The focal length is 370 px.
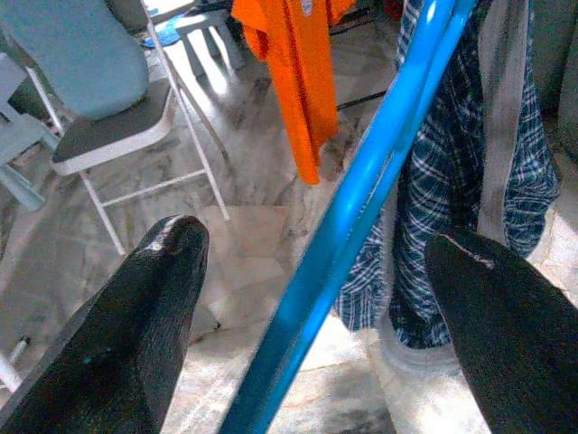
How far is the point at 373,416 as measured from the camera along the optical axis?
0.778 meters

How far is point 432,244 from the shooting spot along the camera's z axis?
0.310 ft

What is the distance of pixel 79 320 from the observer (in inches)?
2.45

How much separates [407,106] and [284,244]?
3.278ft

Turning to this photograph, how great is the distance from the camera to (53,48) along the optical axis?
3.327 feet

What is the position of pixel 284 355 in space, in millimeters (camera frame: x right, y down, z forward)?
(-2, 30, 78)

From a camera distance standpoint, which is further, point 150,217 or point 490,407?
point 150,217

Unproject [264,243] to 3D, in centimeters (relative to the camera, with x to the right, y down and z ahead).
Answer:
(-8.4, 8.4, 111.2)

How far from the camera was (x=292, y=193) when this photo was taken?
1221 mm

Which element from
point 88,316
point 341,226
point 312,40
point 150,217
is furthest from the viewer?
point 150,217

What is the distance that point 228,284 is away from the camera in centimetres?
105.2

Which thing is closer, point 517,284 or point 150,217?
point 517,284

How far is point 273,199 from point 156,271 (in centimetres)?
115.3

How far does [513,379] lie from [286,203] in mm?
1134

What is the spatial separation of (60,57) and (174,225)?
120.6 cm

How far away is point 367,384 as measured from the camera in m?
0.819

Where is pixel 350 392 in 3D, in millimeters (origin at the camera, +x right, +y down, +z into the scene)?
(132, 396, 816)

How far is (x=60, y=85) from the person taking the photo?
1.035 metres

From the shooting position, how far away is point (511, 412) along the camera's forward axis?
6.5 centimetres

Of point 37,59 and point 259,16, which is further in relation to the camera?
point 37,59

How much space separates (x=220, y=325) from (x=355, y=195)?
3.156ft

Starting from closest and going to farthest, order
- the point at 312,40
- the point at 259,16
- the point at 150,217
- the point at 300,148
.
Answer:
the point at 259,16, the point at 312,40, the point at 300,148, the point at 150,217

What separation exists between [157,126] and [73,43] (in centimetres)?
34.6
